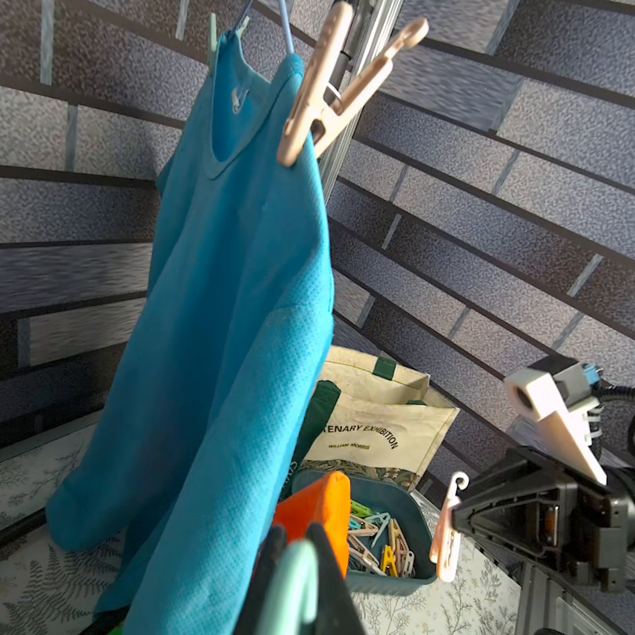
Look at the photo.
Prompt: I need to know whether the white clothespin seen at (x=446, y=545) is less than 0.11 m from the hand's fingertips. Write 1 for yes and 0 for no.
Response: 0

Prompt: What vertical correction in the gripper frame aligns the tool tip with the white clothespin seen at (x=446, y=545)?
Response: down by 0.188 m

